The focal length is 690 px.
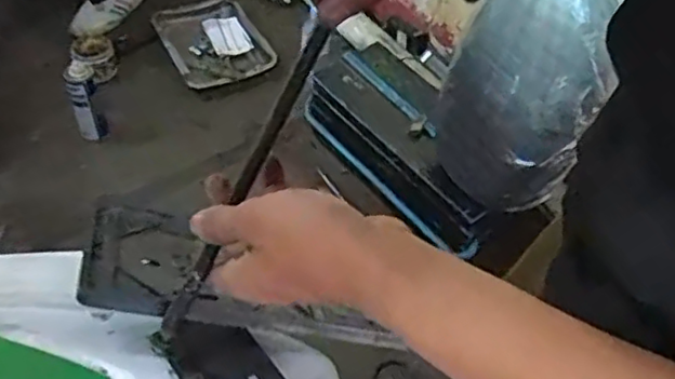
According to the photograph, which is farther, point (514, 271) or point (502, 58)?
point (502, 58)

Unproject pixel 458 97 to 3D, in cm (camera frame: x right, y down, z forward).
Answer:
(25.0, -19.2, 139.7)

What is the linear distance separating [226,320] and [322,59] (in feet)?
3.845

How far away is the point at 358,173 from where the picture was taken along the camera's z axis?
5.471ft

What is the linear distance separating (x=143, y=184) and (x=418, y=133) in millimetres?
631

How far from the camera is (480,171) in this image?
1379 millimetres

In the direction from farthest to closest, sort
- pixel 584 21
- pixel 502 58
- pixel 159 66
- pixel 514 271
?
pixel 159 66 > pixel 502 58 > pixel 584 21 > pixel 514 271

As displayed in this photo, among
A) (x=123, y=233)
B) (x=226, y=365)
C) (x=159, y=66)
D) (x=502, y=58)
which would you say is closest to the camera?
(x=226, y=365)

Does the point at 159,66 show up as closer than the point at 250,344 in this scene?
No

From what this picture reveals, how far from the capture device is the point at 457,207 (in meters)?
1.444

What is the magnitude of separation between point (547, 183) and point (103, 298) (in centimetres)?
96.3

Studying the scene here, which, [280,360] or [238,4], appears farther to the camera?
[238,4]

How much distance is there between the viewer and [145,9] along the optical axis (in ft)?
6.815

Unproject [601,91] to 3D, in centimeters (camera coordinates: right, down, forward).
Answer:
(44.1, -16.5, 111.4)

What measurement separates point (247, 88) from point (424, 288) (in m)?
1.569

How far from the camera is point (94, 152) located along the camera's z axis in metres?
1.615

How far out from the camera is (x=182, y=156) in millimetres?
1684

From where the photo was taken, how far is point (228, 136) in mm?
1756

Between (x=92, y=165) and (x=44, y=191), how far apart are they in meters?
0.112

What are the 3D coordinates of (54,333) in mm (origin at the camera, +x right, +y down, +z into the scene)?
(-179, 90, 465)

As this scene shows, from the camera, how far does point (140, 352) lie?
1.574 ft

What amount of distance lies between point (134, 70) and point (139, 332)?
1.485m

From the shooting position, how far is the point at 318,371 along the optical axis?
60.0 centimetres
